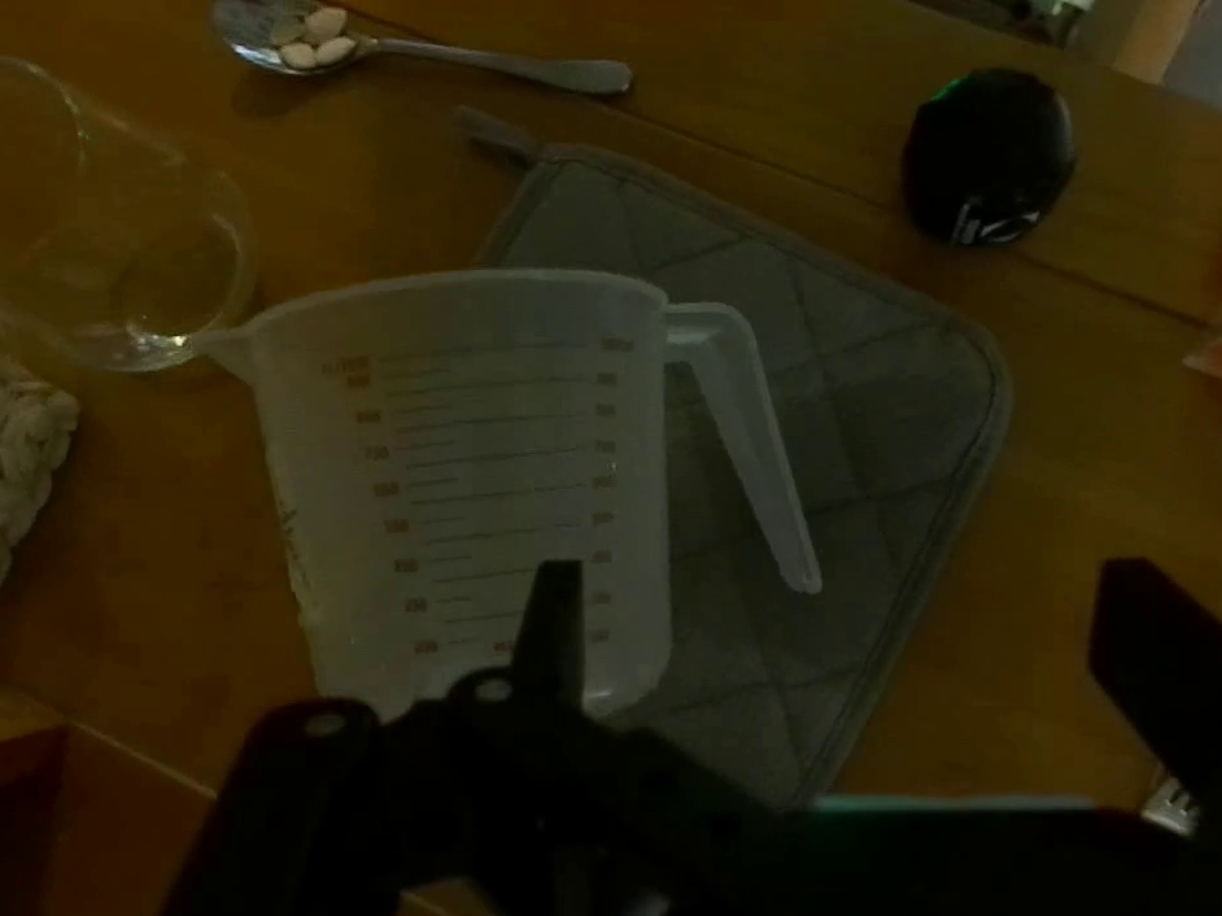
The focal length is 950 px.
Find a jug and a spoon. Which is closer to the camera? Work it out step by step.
Jug: pixel (459, 387), depth ≈ 23.7 cm
Spoon: pixel (252, 43), depth ≈ 38.6 cm
Depths: 23.7 < 38.6
Answer: jug
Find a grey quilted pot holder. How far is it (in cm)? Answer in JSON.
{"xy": [886, 367], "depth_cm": 35.0}
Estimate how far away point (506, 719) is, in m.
0.110
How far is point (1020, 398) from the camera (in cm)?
34.8
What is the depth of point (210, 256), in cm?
39.1
